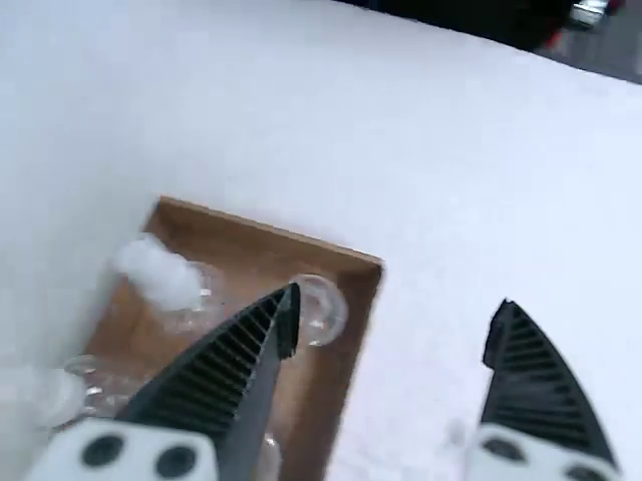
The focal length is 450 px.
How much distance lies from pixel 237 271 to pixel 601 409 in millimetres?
269

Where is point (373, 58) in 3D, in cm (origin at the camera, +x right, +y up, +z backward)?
(3.4, 15.3, -38.1)

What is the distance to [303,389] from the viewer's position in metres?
0.31

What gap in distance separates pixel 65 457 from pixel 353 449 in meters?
0.25

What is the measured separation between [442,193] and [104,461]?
0.31 m

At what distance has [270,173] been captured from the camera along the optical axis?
34.7cm

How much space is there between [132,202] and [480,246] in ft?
0.85

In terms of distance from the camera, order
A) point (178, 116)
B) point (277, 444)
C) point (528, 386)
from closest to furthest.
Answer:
point (528, 386), point (277, 444), point (178, 116)

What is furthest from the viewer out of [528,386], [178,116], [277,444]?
[178,116]

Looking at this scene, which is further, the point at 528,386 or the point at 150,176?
the point at 150,176

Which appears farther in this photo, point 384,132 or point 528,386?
point 384,132

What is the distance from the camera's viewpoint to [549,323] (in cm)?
32.4

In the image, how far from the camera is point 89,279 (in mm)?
317

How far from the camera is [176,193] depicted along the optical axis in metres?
0.34

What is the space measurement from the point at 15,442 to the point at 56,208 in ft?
0.52

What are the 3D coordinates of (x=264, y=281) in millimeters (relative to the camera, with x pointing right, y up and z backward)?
(-49, -29, -322)

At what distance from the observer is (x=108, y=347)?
0.30 meters

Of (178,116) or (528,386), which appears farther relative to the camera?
(178,116)

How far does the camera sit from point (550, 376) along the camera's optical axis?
0.09 metres

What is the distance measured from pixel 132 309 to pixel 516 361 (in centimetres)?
27.4

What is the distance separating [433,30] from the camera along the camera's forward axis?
0.39 m

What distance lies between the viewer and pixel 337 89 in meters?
0.37

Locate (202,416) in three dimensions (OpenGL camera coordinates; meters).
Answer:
(-0.025, -0.033, -0.086)
